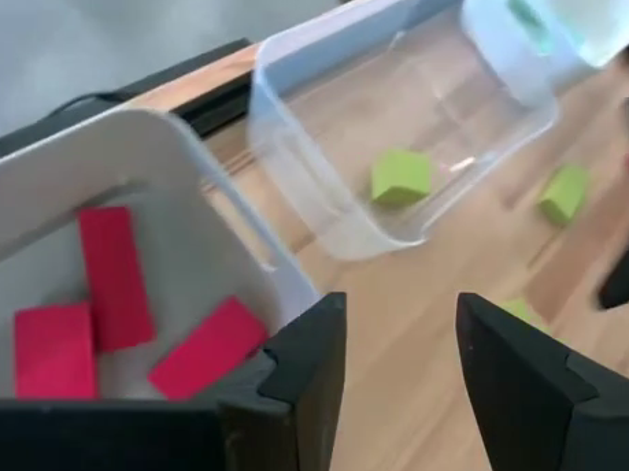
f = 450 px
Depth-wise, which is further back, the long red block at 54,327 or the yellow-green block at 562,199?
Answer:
The yellow-green block
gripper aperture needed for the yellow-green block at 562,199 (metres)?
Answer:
0.035 m
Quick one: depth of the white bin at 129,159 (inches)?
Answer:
8.9 in
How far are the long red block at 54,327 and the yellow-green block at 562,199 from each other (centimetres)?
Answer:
38.0 cm
